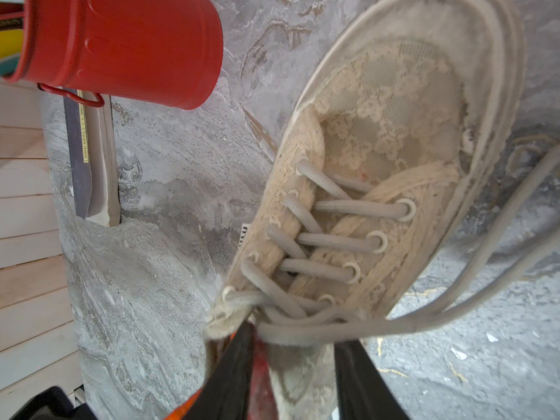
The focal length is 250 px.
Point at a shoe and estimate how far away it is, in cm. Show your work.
Position in the image: (399, 126)
Endpoints: (277, 154), (452, 231)
Apparent size = sqrt((452 - 277)**2 + (231 - 154)**2) = 191 px
True size ~ 8.5 cm
Distance = focal length * true size / apparent size = 250 * 8.5 / 191 = 11.1 cm
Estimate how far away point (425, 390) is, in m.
0.152
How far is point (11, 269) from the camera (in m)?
0.464
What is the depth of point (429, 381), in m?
0.150
